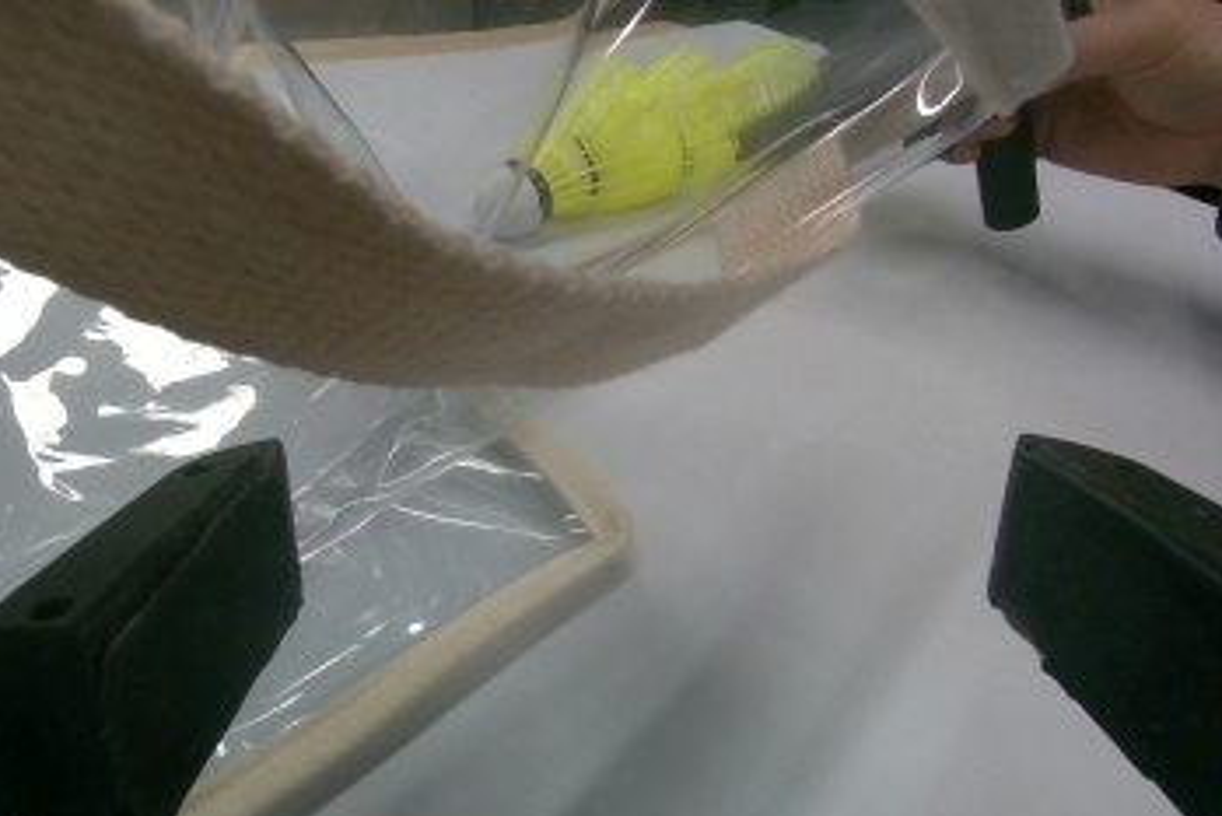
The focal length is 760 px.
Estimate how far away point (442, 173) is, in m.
0.333
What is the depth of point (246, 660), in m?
0.079
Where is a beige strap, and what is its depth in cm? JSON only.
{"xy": [43, 131], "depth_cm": 4.4}
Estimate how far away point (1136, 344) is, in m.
0.323
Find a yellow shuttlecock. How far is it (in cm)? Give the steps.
Position in the image: (642, 138)
Edges: (628, 64), (661, 196)
Size in pixels = sqrt((661 - 628)^2 + (196 - 64)^2) = 136 px
Physical size: about 5.5 cm
Distance = focal length * physical size / size in pixels = 760 * 5.5 / 136 = 30.7 cm
